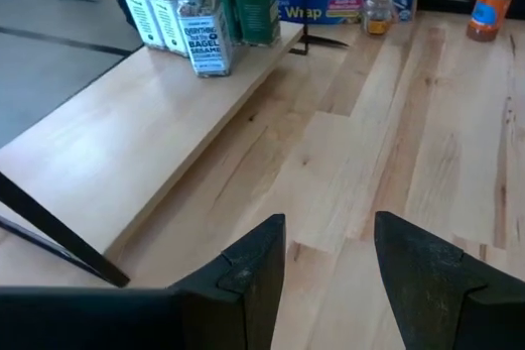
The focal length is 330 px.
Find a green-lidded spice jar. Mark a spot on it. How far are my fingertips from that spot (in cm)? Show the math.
Where the fingertips would meet: pixel (327, 229), depth ≈ 11.0 cm
Green-lidded spice jar: pixel (253, 11), depth ≈ 39.6 cm
Ahead = object depth − fingertip depth = 39.6 − 11.0 = 28.6 cm
Right of the fingertips ≈ -6.4 cm
Down from the fingertips ≈ -21.4 cm
Straight-line distance = √(ahead² + right² + down²) = √(28.6² + (-6.4)² + (-21.4)²) = 36.3 cm
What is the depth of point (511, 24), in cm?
52.6
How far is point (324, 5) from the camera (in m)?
0.546
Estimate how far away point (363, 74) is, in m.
0.460
